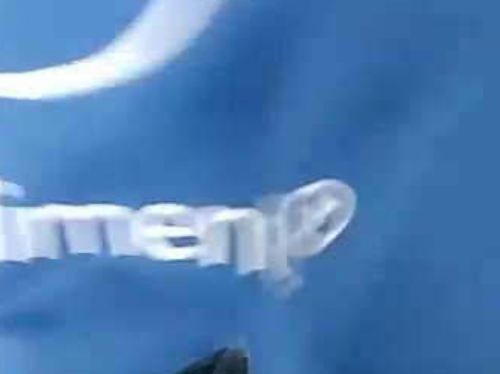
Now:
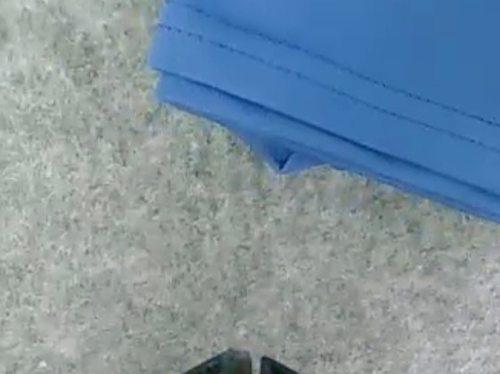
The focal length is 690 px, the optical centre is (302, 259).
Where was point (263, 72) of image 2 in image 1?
out of view
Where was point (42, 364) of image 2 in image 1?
out of view
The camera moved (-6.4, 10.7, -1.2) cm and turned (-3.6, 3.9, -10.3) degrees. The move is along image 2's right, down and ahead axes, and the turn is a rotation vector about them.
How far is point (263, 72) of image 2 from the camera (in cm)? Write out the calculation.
Match in image 1: out of view, so can't triangulate
Depth by eye ≈ 17.4 cm
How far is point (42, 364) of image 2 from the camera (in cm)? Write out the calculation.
Match in image 1: out of view, so can't triangulate
Depth by eye ≈ 24.3 cm
